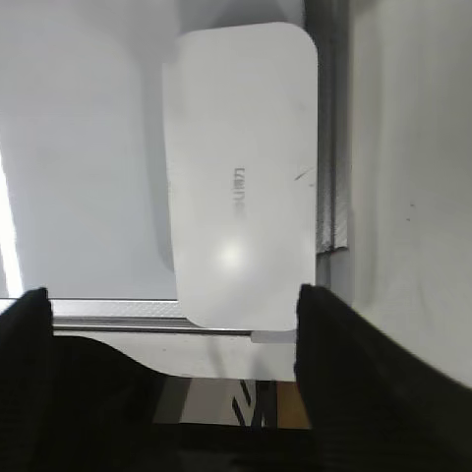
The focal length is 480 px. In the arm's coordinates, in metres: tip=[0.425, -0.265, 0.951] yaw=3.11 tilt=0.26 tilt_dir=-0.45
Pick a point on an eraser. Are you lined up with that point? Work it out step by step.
Eraser: at (243, 177)
Spot straight below the gripper: (217, 213)
Error right in the picture ≈ 0.009 m
Error up in the picture ≈ 0.016 m
Picture right, in the arm's axes = (cos(yaw), sin(yaw)) = (cos(3.11), sin(3.11)) = (-1.000, 0.032)
Picture up, in the arm's axes = (-sin(yaw), cos(yaw)) = (-0.032, -1.000)
Move = error right · picture right + error up · picture up = 0.009 · (-1.000, 0.032) + 0.016 · (-0.032, -1.000) = (-0.010, -0.016) m
Target = tip + move = (0.425, -0.265) + (-0.010, -0.016) = (0.415, -0.281) m
Length of the move = √((-0.010)² + (-0.016)²) = 0.019 m
Lined up (within 0.02 m)? 0.019 < 0.02, so yes
